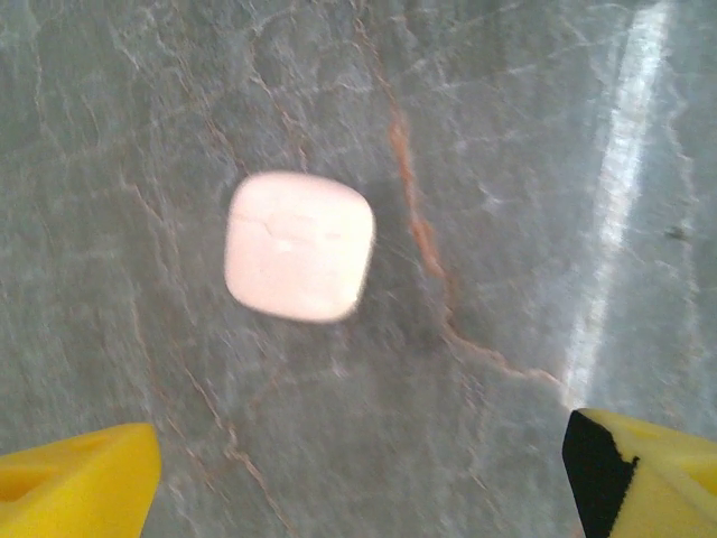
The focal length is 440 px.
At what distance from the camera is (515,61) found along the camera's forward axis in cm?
13.7

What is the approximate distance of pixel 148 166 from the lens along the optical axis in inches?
6.02

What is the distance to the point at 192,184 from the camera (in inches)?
6.00

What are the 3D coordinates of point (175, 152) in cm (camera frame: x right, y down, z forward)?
(-6.1, -4.0, 15.1)

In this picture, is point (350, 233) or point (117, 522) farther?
point (350, 233)

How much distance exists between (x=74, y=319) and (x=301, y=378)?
0.293ft

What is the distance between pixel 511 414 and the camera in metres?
0.155

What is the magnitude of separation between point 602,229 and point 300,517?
15.1cm

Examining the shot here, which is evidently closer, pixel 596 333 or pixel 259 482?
pixel 596 333

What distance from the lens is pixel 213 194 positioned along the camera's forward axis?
0.152m

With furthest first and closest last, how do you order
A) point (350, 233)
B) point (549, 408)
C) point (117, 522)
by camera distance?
point (549, 408) > point (350, 233) > point (117, 522)

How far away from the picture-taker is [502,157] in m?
0.142

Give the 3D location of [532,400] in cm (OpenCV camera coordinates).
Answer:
(6.3, 4.6, 15.4)

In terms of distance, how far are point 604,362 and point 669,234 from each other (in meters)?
0.047

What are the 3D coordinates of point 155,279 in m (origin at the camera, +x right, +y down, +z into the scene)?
(-0.072, 0.003, 0.159)

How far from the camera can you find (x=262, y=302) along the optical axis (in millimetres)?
137

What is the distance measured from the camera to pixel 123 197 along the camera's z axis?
0.156 meters

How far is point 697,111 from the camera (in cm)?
13.4

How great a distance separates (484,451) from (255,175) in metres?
0.127

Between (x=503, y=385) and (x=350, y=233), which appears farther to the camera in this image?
(x=503, y=385)

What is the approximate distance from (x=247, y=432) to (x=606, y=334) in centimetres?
13.3

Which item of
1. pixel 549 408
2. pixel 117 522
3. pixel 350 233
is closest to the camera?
pixel 117 522

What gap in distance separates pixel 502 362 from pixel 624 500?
0.081m
